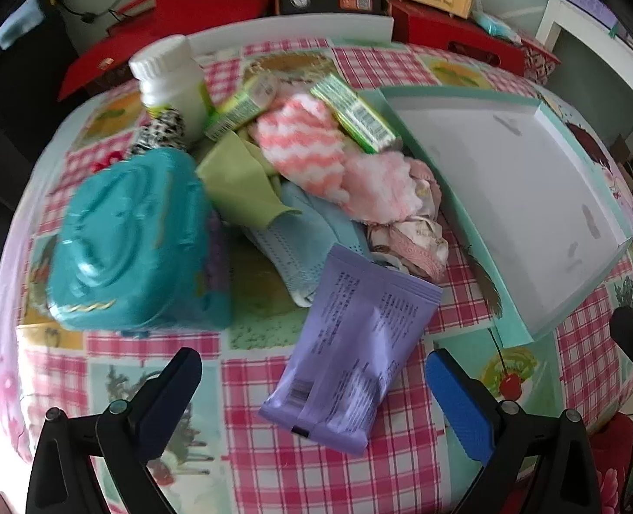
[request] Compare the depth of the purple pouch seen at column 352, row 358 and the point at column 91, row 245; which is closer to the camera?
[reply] the point at column 91, row 245
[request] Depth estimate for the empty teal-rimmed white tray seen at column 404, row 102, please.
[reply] 21.6 centimetres
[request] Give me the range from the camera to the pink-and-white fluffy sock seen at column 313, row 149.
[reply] 14.8 centimetres
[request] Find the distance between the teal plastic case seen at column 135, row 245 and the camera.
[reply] 7.8 centimetres
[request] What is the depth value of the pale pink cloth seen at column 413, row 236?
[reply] 13.9 centimetres
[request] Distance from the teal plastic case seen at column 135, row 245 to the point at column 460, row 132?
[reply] 27.7 centimetres
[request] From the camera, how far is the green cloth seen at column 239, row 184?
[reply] 15.6 centimetres
